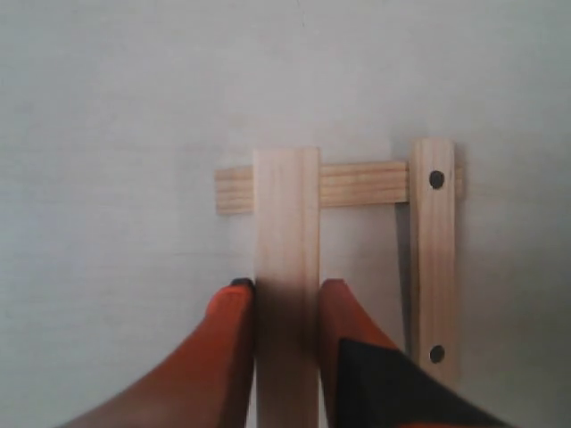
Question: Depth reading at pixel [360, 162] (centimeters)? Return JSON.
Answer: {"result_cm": 18.8}

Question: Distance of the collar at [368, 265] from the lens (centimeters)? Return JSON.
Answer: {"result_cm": null}

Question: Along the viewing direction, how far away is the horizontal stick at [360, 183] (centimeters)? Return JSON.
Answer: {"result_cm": 18.1}

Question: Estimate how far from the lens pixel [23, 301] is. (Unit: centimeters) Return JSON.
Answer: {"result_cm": 15.2}

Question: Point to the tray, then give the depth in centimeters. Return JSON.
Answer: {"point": null, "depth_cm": null}

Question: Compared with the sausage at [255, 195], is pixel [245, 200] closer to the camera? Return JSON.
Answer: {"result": null}

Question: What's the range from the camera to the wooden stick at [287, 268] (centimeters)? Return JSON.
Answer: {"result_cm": 10.8}

